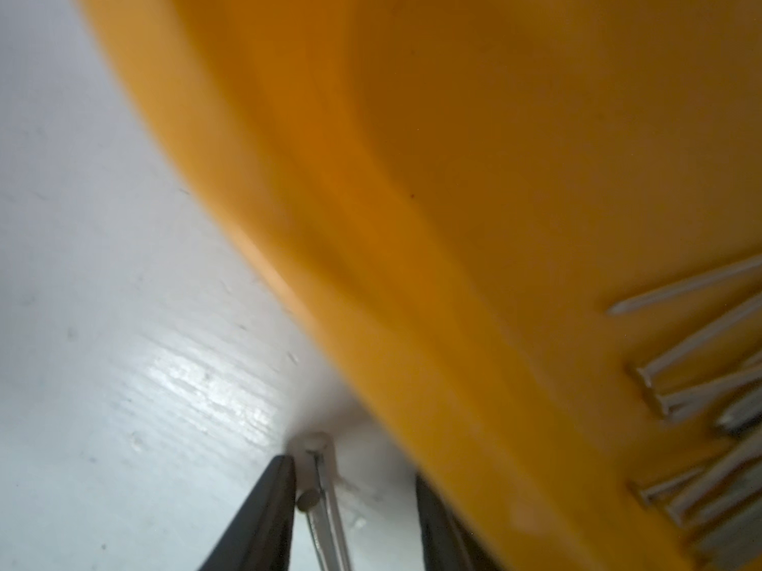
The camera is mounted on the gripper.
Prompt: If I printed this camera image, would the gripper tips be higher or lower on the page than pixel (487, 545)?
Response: In the camera image, the gripper tips appear higher than pixel (487, 545).

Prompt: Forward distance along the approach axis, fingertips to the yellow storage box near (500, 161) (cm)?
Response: That'd be 1.5 centimeters.

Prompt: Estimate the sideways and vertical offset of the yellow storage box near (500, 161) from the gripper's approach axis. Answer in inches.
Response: You'd move 1.2 inches to the right and 3.0 inches up.

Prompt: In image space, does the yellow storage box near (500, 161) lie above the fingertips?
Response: Yes.

